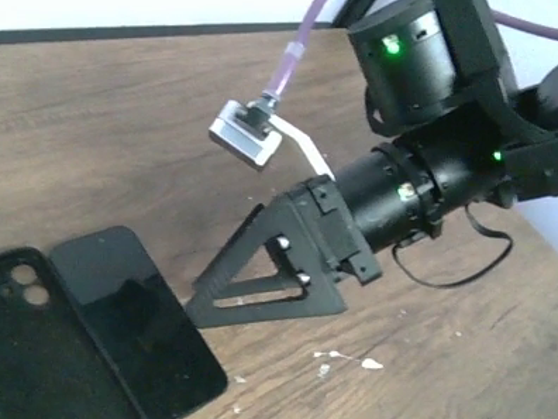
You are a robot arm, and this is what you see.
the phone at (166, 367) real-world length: 6in
